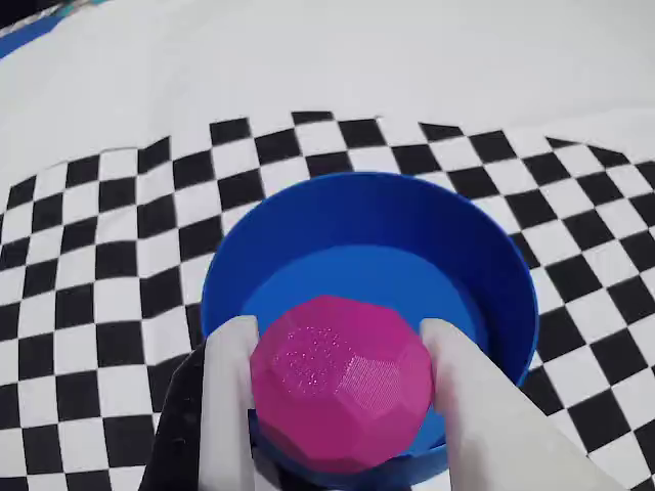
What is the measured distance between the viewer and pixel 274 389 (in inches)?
3.97

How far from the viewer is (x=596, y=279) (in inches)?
8.36

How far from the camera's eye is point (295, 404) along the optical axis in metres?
0.098

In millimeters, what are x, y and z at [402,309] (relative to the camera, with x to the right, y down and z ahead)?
(13, 25, 206)

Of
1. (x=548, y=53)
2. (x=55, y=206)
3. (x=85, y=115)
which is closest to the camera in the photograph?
(x=55, y=206)

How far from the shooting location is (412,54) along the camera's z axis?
0.307m

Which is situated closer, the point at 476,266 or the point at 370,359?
the point at 370,359

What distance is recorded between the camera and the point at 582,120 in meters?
0.277

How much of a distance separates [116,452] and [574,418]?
6.34 inches

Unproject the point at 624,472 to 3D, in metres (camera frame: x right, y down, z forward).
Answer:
(0.090, 0.081, 0.160)

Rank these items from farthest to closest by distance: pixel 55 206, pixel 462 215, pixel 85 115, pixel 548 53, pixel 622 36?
pixel 622 36
pixel 548 53
pixel 85 115
pixel 55 206
pixel 462 215

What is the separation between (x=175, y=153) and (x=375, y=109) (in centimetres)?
10.1

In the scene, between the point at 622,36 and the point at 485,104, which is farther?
the point at 622,36

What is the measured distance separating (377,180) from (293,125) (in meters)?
0.085

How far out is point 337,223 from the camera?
0.693 ft

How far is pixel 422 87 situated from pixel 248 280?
0.150 meters

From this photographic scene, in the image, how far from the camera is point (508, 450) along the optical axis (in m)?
0.074

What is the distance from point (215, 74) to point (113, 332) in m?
0.165

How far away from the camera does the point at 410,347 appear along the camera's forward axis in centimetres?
10.7

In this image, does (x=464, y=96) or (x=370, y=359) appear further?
(x=464, y=96)

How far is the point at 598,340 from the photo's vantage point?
0.195 metres

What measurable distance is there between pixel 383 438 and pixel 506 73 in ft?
0.831

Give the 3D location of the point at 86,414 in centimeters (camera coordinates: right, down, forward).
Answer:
(-10.3, 6.3, 17.1)
